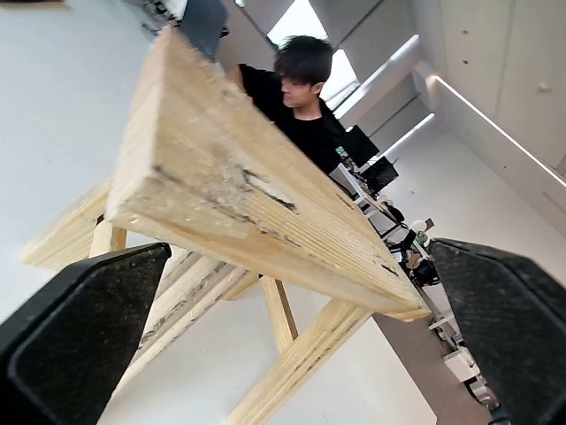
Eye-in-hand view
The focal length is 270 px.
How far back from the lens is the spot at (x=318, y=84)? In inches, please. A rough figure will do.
38in

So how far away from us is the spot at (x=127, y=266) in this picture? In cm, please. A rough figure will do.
8cm

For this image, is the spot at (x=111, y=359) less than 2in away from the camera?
No

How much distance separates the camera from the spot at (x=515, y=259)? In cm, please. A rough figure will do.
6cm

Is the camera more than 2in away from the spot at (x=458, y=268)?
Yes

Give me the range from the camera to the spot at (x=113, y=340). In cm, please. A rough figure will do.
7cm

